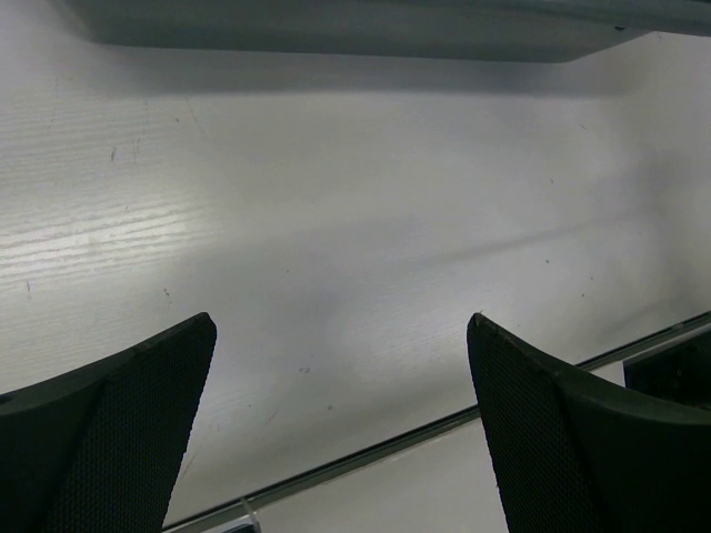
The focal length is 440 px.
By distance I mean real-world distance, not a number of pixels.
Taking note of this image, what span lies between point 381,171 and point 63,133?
233 millimetres

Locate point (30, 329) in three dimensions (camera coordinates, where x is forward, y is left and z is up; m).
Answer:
(0.285, 0.215, -0.039)

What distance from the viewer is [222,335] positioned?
32.9cm

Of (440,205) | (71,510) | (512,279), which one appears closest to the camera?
(71,510)

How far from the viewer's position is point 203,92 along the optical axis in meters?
0.319

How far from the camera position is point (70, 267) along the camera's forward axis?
292 millimetres

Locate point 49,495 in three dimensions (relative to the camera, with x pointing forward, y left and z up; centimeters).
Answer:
(7.0, 4.9, -3.6)

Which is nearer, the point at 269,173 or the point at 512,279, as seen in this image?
the point at 269,173

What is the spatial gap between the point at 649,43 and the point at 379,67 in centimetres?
34.2

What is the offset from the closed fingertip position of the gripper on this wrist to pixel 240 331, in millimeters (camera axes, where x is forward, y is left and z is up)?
(185, 82, -30)

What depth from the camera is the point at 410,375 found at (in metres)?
0.388

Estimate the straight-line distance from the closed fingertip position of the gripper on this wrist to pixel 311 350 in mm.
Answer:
213

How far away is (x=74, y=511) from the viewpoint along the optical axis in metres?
0.077

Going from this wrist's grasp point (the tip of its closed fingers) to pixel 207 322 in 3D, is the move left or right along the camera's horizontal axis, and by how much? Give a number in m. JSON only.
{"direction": "left", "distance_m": 0.042}

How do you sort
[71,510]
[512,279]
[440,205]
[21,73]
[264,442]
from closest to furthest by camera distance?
[71,510]
[21,73]
[264,442]
[440,205]
[512,279]

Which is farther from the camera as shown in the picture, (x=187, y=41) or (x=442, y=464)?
(x=442, y=464)

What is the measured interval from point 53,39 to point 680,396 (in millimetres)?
678

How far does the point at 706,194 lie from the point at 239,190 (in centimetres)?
55.5

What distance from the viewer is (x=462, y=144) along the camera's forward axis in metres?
0.400

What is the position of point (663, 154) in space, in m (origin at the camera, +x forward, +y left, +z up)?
(0.499, -0.357, 0.134)

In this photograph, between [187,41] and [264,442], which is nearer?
[187,41]

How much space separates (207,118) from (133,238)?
4.02 inches

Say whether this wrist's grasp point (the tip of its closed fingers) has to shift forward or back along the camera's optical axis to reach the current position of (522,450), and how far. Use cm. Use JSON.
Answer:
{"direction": "back", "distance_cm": 5.2}

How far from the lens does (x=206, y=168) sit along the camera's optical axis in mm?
321

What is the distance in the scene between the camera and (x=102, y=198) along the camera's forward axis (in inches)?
11.73

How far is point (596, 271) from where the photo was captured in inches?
18.34

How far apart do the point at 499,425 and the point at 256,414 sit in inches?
10.42
